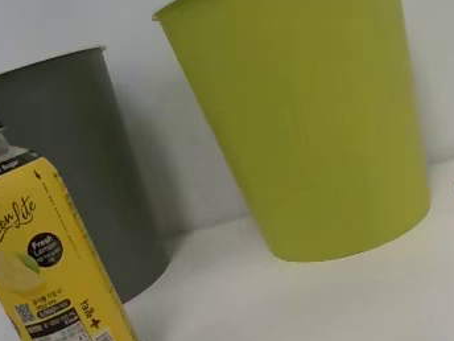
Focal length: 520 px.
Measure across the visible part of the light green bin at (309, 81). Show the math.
Physical size ~ 16.6 cm
Opposite edges: (222, 147), (408, 61)
Apparent size = sqrt((408 - 222)**2 + (147 - 61)**2) = 205 px
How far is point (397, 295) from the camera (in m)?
0.352
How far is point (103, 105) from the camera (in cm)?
48.0
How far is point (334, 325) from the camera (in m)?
0.346
